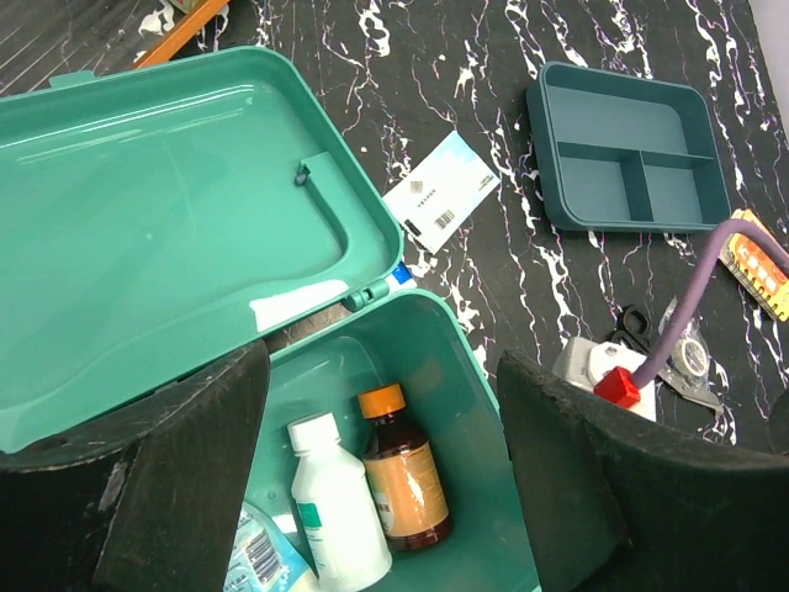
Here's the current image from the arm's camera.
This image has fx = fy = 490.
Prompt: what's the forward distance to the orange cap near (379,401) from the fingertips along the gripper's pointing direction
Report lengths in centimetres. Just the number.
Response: 6.6

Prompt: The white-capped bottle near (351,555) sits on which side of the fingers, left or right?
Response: left

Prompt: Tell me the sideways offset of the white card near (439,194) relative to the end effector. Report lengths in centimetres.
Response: 4.3 to the right

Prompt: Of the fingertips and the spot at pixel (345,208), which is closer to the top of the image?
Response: the spot at pixel (345,208)

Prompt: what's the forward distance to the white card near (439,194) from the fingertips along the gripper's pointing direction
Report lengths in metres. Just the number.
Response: 0.233

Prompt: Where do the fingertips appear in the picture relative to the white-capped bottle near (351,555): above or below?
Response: above

